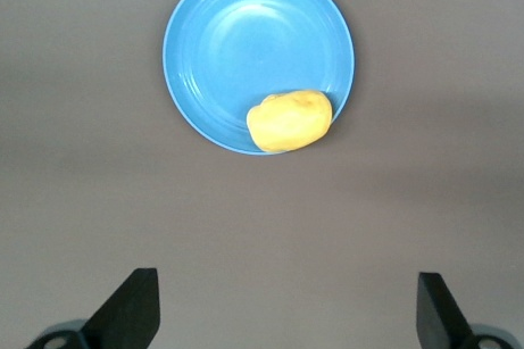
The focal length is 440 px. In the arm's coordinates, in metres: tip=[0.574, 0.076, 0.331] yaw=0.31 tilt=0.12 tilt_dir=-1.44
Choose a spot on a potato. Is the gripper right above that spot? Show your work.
Potato: at (291, 121)
Where the gripper would land: (313, 111)
Error right in the picture ≈ -0.023 m
Error up in the picture ≈ -0.008 m
Picture right, in the arm's axes = (cos(yaw), sin(yaw)) = (cos(0.31), sin(0.31)) = (0.952, 0.305)
Picture up, in the arm's axes = (-sin(yaw), cos(yaw)) = (-0.305, 0.952)
Move = error right × picture right + error up × picture up = -0.023 × (0.952, 0.305) + (-0.008) × (-0.305, 0.952) = (-0.019, -0.015) m
Goal = tip + move = (0.574, 0.076) + (-0.019, -0.015) = (0.555, 0.061) m
Distance to move = √((-0.019)² + (-0.015)²) = 0.024 m
Lined up (within 0.02 m)? 0.024 ≥ 0.02, so no
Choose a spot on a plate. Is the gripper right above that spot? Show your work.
Plate: at (256, 32)
Where the gripper would land: (313, 111)
Error right in the picture ≈ -0.061 m
Error up in the picture ≈ 0.078 m
Picture right, in the arm's axes = (cos(yaw), sin(yaw)) = (cos(0.31), sin(0.31)) = (0.952, 0.305)
Picture up, in the arm's axes = (-sin(yaw), cos(yaw)) = (-0.305, 0.952)
Move = error right × picture right + error up × picture up = -0.061 × (0.952, 0.305) + 0.078 × (-0.305, 0.952) = (-0.082, 0.056) m
Goal = tip + move = (0.574, 0.076) + (-0.082, 0.056) = (0.492, 0.132) m
Distance to move = √((-0.082)² + 0.056²) = 0.099 m
Lined up (within 0.02 m)? 0.099 ≥ 0.02, so no
